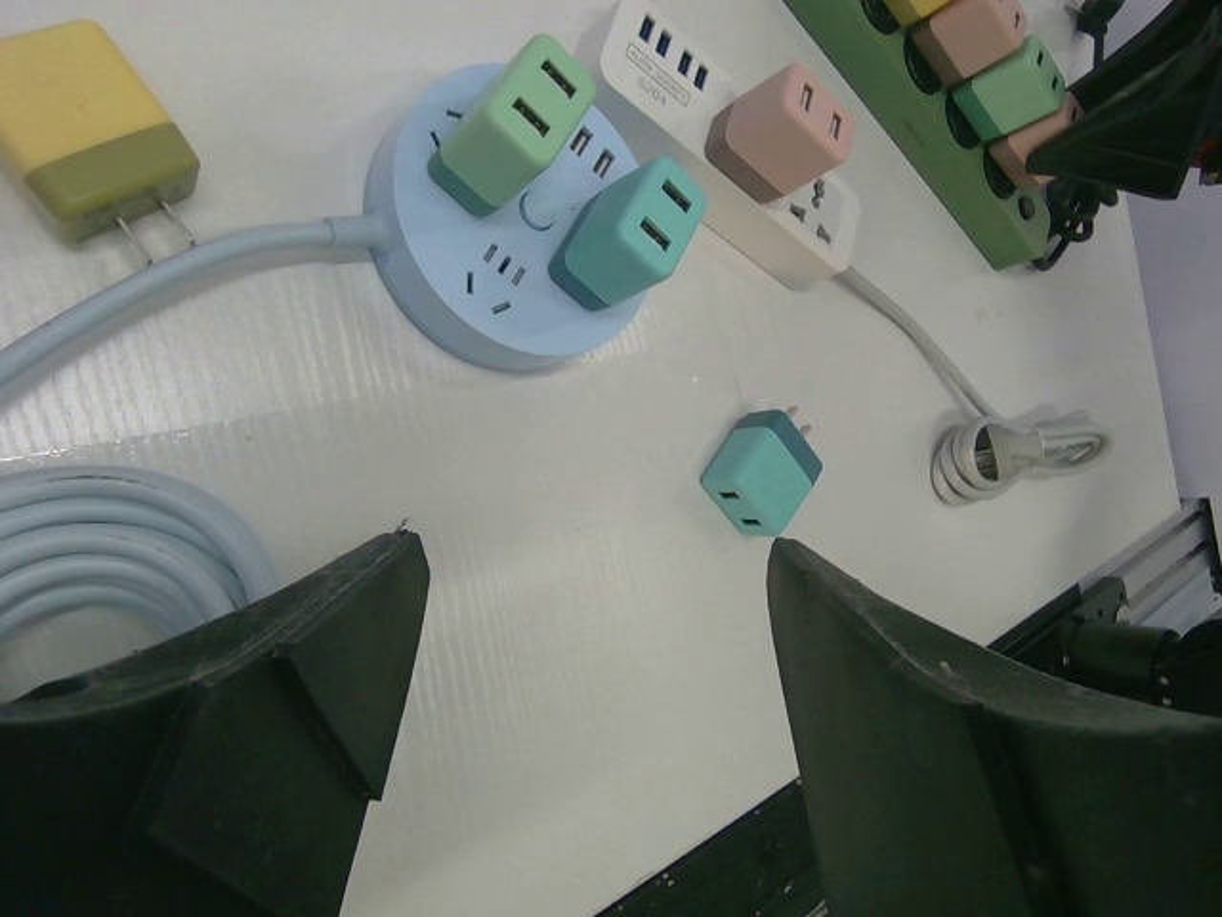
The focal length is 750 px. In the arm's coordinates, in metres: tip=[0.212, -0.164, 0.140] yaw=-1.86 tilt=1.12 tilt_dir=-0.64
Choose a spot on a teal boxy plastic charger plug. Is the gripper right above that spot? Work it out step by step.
Teal boxy plastic charger plug: at (766, 467)
Going straight down, the gripper lands at: (388, 547)
Gap right in the picture ~ 0.157 m
Gap up in the picture ~ 0.037 m
Picture right, in the arm's axes = (cos(yaw), sin(yaw)) = (cos(-1.86), sin(-1.86)) = (-0.285, -0.958)
Picture up, in the arm's axes = (-sin(yaw), cos(yaw)) = (0.958, -0.285)
Move = gap right * picture right + gap up * picture up = 0.157 * (-0.285, -0.958) + 0.037 * (0.958, -0.285) = (-0.009, -0.161) m
Target = tip + move = (0.212, -0.164) + (-0.009, -0.161) = (0.203, -0.325) m
Distance to move = sqrt((-0.009)**2 + (-0.161)**2) = 0.161 m
Lined up (within 0.02 m)? 0.161 >= 0.02, so no
